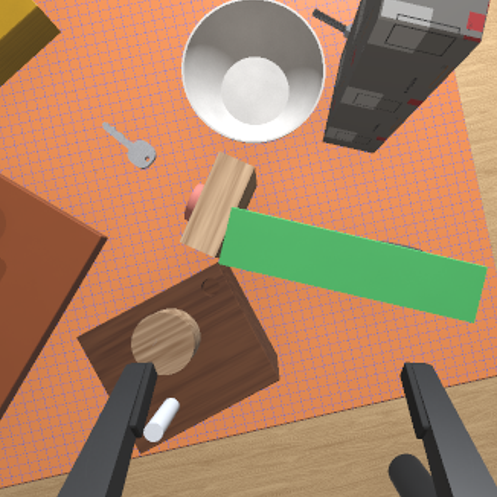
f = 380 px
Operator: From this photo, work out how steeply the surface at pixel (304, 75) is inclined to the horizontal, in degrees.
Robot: 50 degrees.
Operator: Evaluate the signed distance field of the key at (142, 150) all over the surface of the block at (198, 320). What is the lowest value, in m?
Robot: 0.098 metres.
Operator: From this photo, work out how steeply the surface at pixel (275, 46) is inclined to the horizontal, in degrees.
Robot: 46 degrees.
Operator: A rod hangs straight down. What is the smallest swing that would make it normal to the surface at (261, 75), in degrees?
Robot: 0 degrees.
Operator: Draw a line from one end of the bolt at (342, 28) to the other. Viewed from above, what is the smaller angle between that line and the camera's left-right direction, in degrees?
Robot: 29 degrees.
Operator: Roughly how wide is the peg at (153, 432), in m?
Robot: 0.011 metres.
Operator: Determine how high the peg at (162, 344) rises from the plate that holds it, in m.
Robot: 0.021 metres.
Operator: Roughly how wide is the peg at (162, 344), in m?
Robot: 0.037 metres.
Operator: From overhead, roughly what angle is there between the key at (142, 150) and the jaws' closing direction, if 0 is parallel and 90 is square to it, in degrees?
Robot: 39 degrees.
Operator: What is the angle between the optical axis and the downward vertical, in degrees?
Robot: 4 degrees.
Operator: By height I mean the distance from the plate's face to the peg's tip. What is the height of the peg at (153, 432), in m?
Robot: 0.039 metres.
